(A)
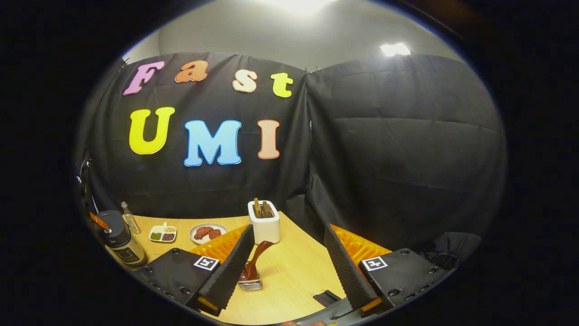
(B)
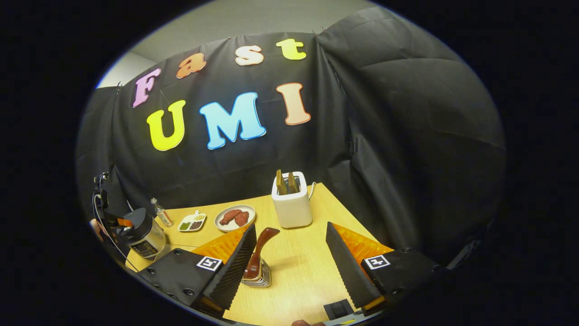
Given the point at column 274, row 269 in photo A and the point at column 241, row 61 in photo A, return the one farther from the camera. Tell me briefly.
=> the point at column 241, row 61 in photo A
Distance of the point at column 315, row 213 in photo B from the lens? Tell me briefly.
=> 22.1 inches from the camera.
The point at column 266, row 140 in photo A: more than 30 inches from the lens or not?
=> Yes
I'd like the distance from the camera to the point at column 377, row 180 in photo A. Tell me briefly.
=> Approximately 28.8 inches.
